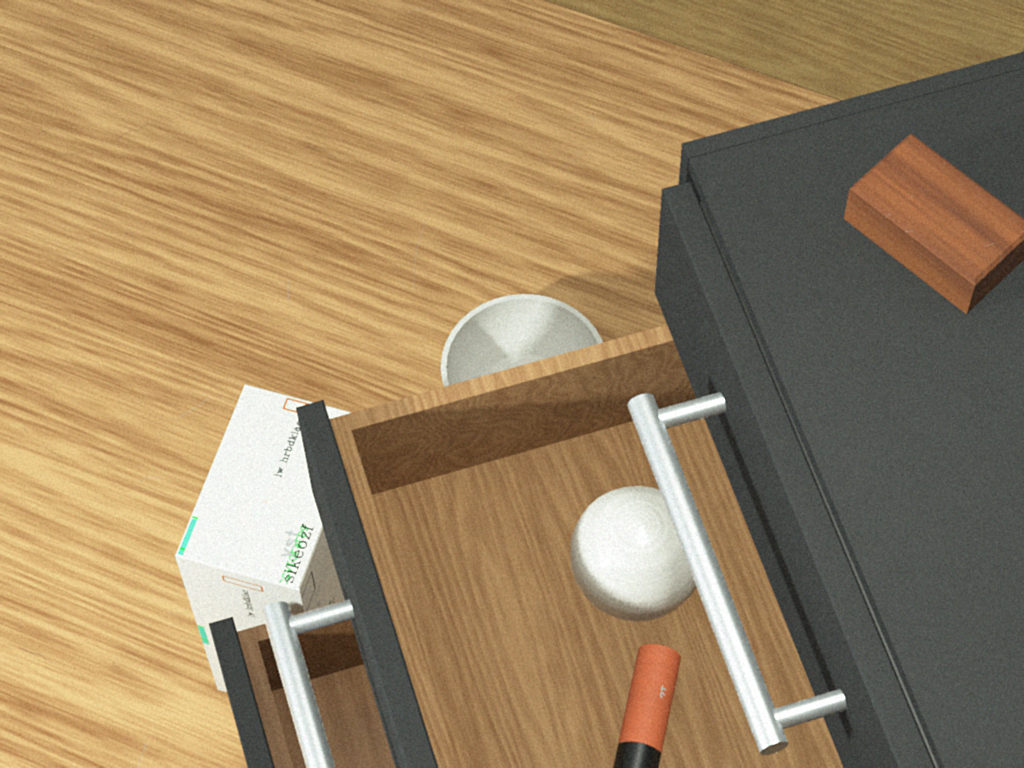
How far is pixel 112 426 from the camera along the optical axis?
1.410 meters

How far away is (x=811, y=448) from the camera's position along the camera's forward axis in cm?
88.1

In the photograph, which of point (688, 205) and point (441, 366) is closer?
point (688, 205)

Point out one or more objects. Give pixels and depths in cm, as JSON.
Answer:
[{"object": "block", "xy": [937, 223], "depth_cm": 89.9}]

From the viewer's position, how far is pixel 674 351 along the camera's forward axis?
104.4cm

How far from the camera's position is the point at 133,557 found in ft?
4.493

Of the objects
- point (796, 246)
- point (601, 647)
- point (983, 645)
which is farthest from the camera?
point (601, 647)

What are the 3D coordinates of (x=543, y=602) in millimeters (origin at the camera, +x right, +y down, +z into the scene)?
(13, 93, 1046)

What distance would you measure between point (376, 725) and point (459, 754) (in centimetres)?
20.4

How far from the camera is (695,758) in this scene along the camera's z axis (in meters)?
1.011

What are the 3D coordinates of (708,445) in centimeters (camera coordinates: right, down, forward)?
(8.7, 2.7, 108.2)

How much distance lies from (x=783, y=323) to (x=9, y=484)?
62.7 centimetres

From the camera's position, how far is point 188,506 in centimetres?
138.4

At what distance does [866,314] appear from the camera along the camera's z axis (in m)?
0.907

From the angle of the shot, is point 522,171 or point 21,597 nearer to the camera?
point 21,597

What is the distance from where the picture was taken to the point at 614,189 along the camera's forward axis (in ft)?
4.870

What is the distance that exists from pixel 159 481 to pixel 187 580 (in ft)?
0.651

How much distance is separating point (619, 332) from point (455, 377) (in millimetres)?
105
